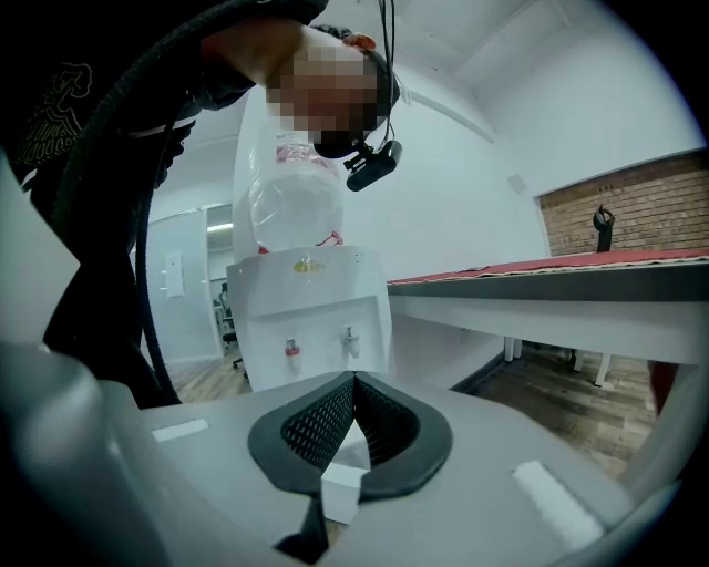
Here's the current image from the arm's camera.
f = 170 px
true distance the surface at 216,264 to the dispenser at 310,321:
112.7 inches
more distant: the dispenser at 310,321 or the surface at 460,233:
the surface at 460,233
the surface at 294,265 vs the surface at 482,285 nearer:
the surface at 482,285
